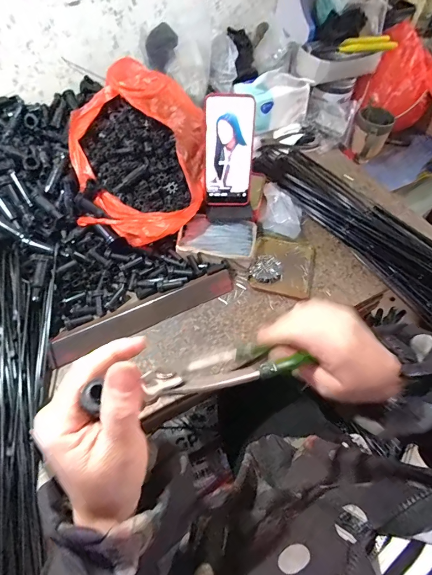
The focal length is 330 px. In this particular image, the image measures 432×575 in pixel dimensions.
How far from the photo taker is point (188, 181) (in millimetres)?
514

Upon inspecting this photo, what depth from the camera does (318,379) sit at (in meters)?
0.276

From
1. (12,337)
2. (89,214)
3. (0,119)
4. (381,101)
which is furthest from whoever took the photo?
(381,101)

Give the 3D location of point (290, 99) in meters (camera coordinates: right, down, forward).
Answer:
(0.164, -0.413, 0.729)

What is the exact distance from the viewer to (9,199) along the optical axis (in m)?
0.515

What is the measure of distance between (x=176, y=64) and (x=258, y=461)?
72.0 cm

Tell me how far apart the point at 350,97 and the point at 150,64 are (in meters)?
0.492

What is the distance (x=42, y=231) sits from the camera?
1.683 ft

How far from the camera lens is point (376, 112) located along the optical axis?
0.759 metres

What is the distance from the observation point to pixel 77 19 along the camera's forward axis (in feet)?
2.036

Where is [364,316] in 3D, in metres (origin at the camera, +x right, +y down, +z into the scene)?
(0.262, 0.051, 0.585)

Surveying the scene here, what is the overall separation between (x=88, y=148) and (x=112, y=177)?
0.061m

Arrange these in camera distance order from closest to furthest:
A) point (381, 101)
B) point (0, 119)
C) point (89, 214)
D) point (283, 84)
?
point (89, 214), point (0, 119), point (283, 84), point (381, 101)

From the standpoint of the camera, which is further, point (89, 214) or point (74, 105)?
point (74, 105)

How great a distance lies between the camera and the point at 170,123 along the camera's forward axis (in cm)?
53.5

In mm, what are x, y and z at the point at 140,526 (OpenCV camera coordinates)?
(-43, 138, 191)

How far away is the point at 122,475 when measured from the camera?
0.614 ft

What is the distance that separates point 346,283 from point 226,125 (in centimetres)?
32.4

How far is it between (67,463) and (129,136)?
1.684 feet

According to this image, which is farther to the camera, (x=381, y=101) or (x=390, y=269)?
(x=381, y=101)

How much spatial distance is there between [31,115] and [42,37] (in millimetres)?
142

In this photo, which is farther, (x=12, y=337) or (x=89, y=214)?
(x=89, y=214)

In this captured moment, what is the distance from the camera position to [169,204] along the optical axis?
21.64 inches
